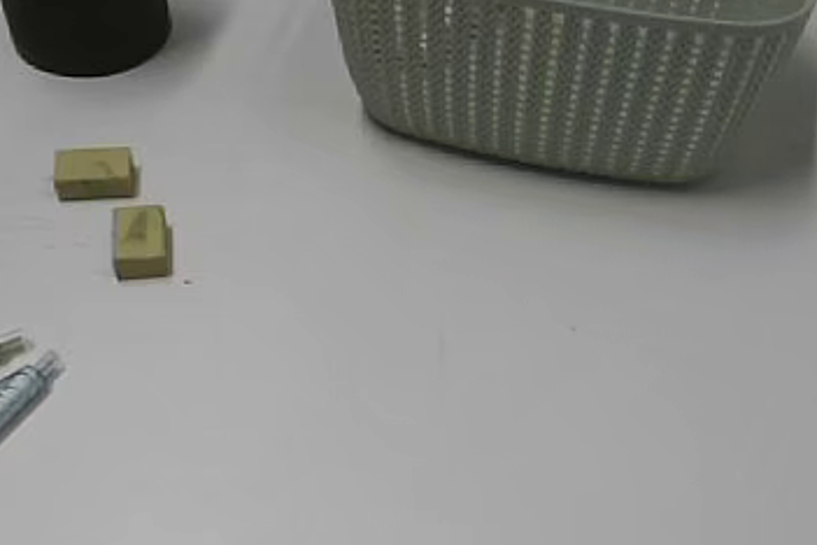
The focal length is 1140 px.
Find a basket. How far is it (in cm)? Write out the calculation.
Location: (594, 43)
Endpoints: (343, 48), (792, 48)
Size in pixels = 792 − 343 = 449 px
Real size ≈ 18.6 cm
Depth = focal length × real size / size in pixels = 1140 × 18.6 / 449 = 47.2 cm
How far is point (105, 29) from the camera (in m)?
0.534
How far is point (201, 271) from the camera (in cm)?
46.9
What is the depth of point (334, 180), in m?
0.506
